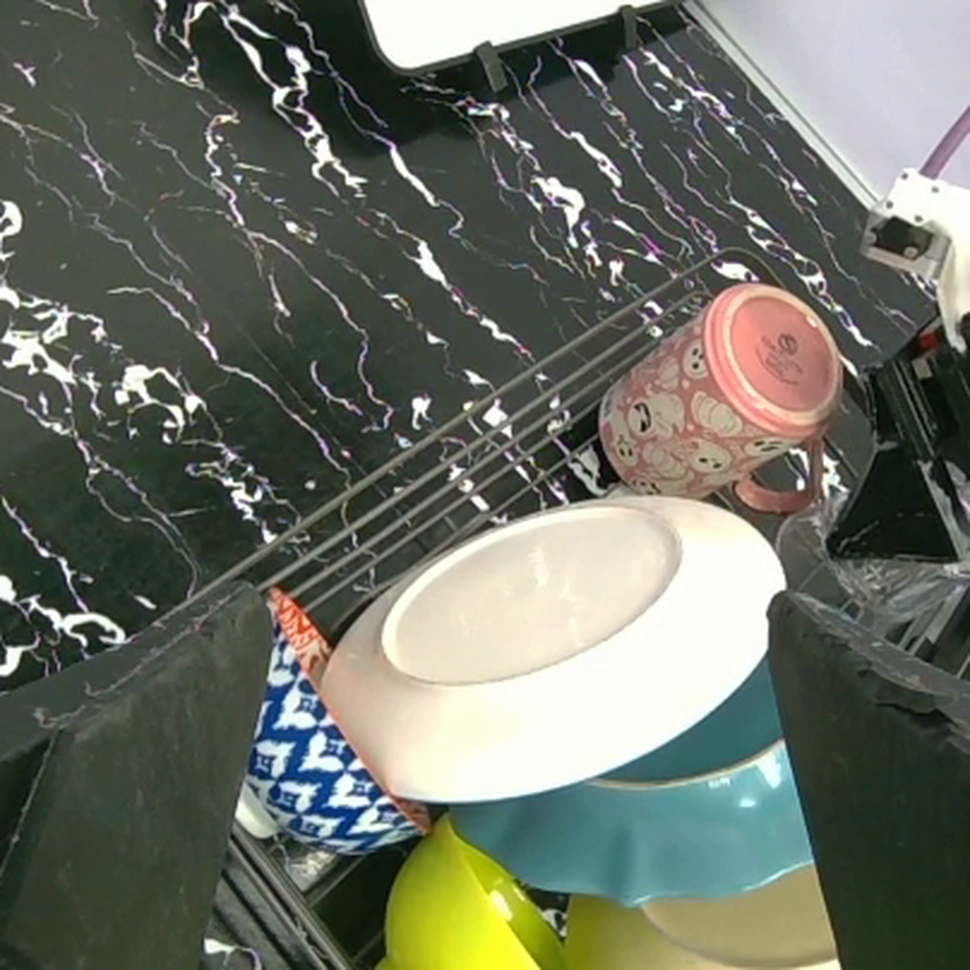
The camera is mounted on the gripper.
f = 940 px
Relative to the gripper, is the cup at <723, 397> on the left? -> No.
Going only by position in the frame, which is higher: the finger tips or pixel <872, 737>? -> The finger tips.
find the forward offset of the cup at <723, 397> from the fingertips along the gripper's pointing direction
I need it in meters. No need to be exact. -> About 0.26 m.
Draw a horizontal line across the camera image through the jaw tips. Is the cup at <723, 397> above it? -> Yes.
